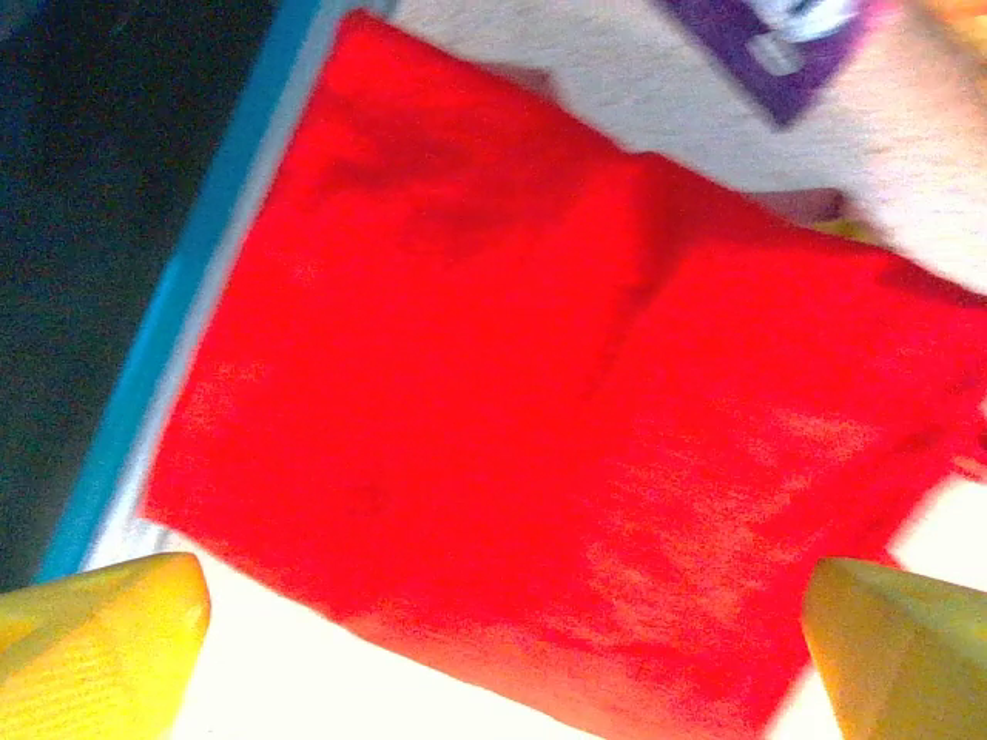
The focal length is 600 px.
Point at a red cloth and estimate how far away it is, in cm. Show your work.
Position in the image: (532, 407)
Edges: (236, 268), (874, 557)
Size in the image = √((874 - 236)² + (557 - 268)²) = 700 px
Physical size ≈ 23.6 cm
Distance = focal length · physical size / size in the image = 600 · 23.6 / 700 = 20.2 cm
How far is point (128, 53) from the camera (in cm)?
25.8
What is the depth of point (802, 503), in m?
0.200
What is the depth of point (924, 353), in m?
0.189
